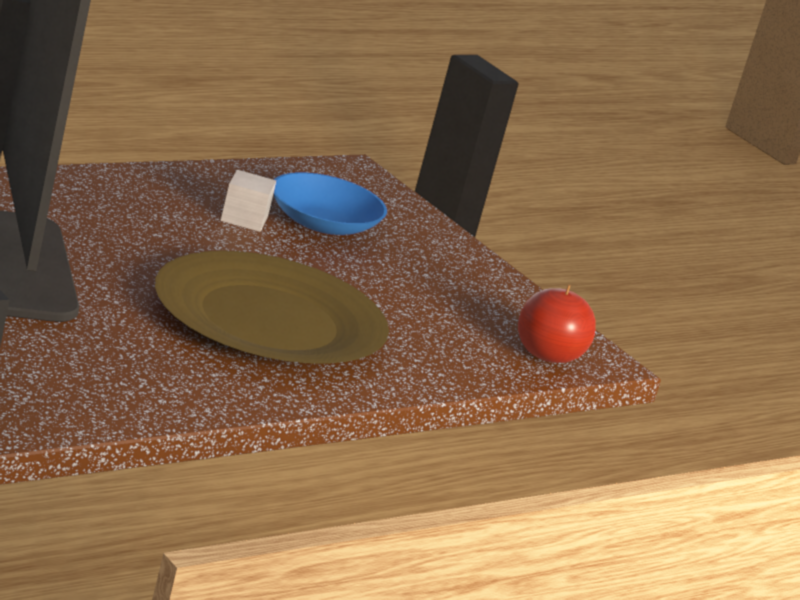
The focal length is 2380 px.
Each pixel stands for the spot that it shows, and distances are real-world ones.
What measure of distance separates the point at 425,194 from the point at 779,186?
123.8 centimetres

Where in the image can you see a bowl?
(328, 203)

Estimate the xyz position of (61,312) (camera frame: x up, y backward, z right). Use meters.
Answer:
(-0.012, -2.236, -0.318)

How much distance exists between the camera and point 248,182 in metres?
2.546

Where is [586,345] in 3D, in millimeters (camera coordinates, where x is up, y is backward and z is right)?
(-46, -2407, 188)

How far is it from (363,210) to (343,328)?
300 mm

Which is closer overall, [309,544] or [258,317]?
[309,544]

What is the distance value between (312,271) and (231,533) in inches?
38.53

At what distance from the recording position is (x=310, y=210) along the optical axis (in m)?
2.624

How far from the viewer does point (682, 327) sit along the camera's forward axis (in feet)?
14.456

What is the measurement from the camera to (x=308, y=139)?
15.762 feet

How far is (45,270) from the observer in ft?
7.577

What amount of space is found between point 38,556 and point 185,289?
3.068ft

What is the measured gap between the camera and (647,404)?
4067 mm

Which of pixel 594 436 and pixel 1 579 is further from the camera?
pixel 594 436

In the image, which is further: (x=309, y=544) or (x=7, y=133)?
(x=7, y=133)

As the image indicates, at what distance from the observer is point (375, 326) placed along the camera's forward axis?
7.767 ft

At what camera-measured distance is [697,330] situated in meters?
4.411
